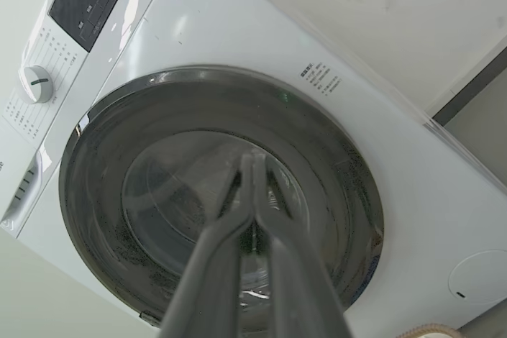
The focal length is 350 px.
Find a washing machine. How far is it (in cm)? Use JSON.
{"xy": [175, 78], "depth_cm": 43.0}
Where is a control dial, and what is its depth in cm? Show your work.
Pixel: (35, 76)
Opposite edges: (35, 66), (38, 103)
Apparent size = sqrt((38 - 35)^2 + (103 - 66)^2) = 37 px
True size: about 5.4 cm
Distance = focal length * true size / apparent size = 350 * 5.4 / 37 = 51.1 cm
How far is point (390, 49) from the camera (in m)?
0.996
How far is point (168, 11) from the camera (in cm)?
44.3
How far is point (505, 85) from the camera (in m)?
0.926
